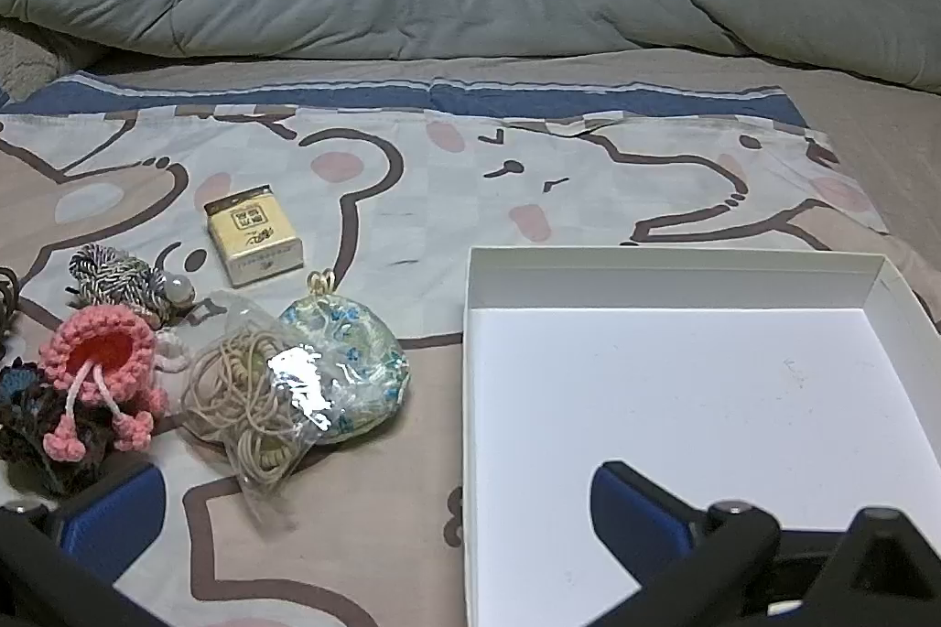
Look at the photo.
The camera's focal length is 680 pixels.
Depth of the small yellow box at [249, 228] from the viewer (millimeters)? 474 millimeters
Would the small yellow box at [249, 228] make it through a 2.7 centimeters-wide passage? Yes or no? No
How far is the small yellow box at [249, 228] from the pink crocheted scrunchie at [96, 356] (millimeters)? 174 millimeters
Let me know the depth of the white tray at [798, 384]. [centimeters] 37.9 centimeters
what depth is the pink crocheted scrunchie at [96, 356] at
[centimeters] 32.9 centimeters
